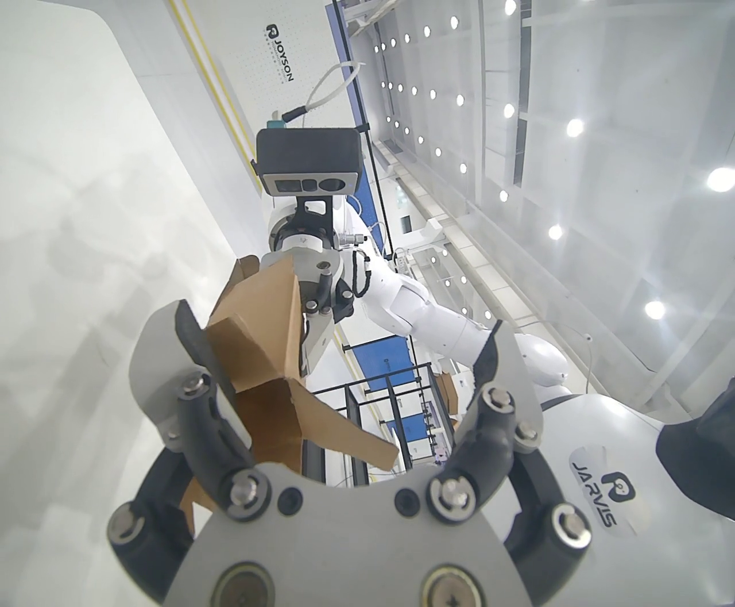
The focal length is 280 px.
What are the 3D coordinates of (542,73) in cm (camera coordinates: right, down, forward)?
(255.9, -314.0, 340.4)

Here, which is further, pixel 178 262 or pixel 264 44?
pixel 264 44

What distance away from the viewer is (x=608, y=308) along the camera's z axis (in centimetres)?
369.6

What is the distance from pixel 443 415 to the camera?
1.891 m

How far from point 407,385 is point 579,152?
3.751 metres

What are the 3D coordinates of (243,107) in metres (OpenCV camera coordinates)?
(-0.968, -1.797, 2.380)

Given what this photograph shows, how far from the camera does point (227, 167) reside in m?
2.136

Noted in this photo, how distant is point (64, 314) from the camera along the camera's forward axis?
21.5 centimetres

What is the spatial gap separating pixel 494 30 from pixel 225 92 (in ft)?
13.695

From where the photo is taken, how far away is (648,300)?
3158mm

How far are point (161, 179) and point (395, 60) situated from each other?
7.881 metres

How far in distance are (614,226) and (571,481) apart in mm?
4439

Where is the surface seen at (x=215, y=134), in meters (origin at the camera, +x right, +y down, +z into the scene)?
(-1.051, -1.340, 2.057)

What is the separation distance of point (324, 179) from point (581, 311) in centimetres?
531.0

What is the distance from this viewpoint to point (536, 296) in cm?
490.3

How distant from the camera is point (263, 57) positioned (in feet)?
7.100

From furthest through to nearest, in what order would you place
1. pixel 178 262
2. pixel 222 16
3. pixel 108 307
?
pixel 222 16 → pixel 178 262 → pixel 108 307

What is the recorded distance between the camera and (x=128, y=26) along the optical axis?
127.0 centimetres

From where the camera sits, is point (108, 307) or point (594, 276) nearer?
point (108, 307)

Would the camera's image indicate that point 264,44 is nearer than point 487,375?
No

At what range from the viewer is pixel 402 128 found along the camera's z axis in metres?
6.888

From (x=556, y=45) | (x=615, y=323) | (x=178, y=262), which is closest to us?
(x=178, y=262)

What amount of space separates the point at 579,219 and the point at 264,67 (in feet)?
14.015
